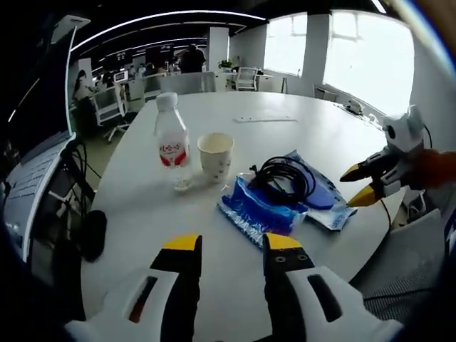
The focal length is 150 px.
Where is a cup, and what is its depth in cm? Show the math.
Pixel: (214, 145)
Edge pixels: (215, 132), (215, 182)
Apparent size = 182 - 132 = 50 px
True size ~ 9.8 cm
Depth = focal length * true size / apparent size = 150 * 9.8 / 50 = 29.4 cm
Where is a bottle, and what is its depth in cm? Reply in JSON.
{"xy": [172, 132], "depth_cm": 20.3}
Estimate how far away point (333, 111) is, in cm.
94.8
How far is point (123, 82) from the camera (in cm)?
210.9
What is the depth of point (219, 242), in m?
0.20
